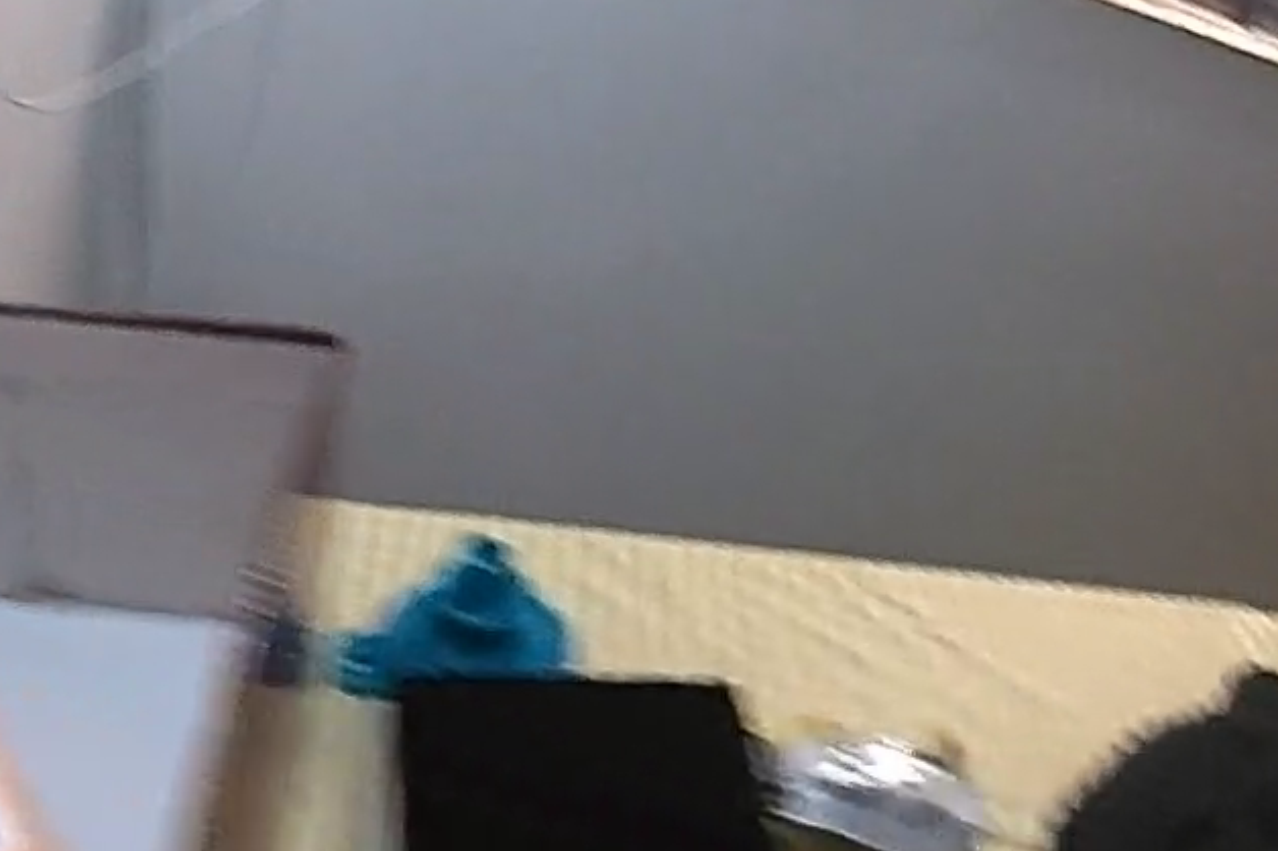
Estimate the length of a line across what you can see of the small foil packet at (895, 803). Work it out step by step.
Real size ≈ 6.7 cm
Endpoints: (759, 769), (990, 827)
Size in the image = √((990 − 759)² + (827 − 769)²) = 238 px
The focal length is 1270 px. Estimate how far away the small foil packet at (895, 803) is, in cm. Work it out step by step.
Depth = focal length × real size / size in the image = 1270 × 6.7 / 238 = 35.8 cm
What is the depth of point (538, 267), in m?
0.722
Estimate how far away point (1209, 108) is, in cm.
73.1
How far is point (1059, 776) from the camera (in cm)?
39.6
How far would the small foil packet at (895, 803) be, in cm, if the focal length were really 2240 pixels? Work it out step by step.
Depth = focal length × real size / size in the image = 2240 × 6.7 / 238 = 63.1 cm
